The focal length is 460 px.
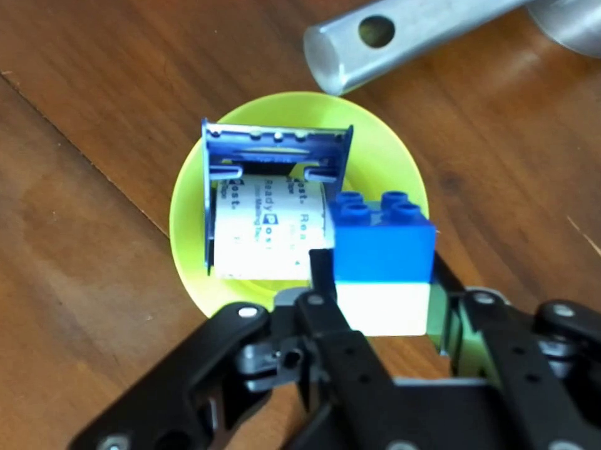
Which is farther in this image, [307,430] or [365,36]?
[365,36]

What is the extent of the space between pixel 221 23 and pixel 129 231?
123 mm

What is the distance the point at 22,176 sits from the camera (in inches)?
9.08

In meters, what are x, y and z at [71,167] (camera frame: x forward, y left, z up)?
(0.235, 0.119, 0.030)

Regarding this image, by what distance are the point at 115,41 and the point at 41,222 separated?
0.333 feet

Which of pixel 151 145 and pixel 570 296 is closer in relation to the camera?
pixel 151 145

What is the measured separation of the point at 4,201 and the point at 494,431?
24.0cm

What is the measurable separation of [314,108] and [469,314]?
13.6cm

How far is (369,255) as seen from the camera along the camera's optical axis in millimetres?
142

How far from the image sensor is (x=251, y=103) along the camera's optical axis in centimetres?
21.4

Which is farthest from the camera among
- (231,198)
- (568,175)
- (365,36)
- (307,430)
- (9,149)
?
(568,175)

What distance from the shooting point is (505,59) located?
0.918 feet

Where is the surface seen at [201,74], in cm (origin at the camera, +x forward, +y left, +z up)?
(24.6, 5.4, 8.1)

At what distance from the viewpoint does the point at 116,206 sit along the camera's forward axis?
239mm

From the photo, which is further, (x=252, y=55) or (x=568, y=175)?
(x=568, y=175)

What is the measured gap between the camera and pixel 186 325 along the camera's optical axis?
0.246 m

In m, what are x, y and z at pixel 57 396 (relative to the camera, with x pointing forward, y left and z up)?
(0.234, 0.126, -0.089)

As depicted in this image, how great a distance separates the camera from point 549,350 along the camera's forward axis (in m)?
0.116

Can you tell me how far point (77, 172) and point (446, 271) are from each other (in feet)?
0.620

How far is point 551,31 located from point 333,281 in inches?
9.37

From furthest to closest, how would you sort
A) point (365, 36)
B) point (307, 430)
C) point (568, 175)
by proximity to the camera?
point (568, 175)
point (365, 36)
point (307, 430)

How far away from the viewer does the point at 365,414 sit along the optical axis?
0.251ft

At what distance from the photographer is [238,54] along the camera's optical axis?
0.820ft
